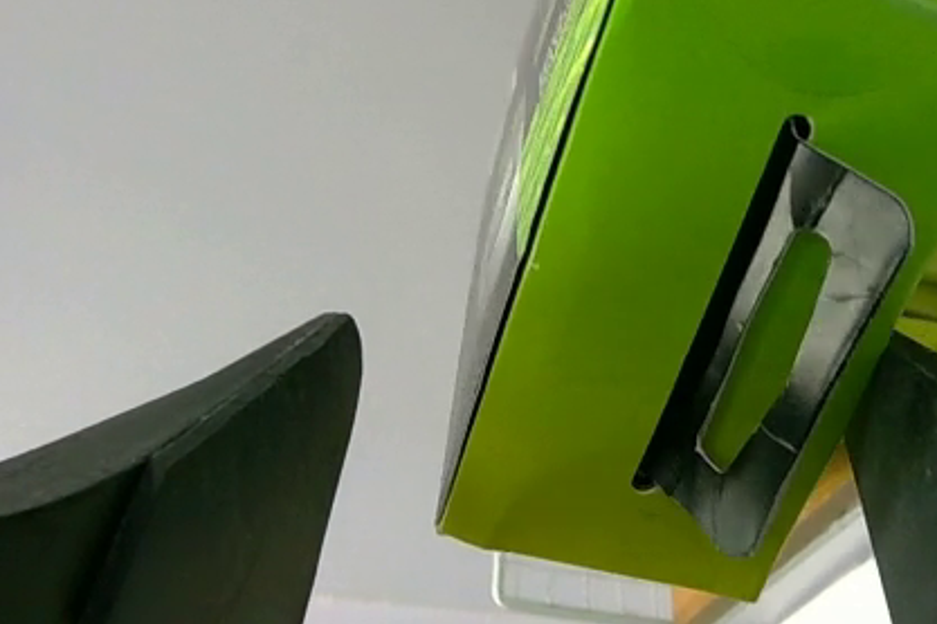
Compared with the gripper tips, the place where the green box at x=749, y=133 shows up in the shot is higher.
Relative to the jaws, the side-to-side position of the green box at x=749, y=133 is 2 cm to the right.
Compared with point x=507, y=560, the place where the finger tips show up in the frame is higher.
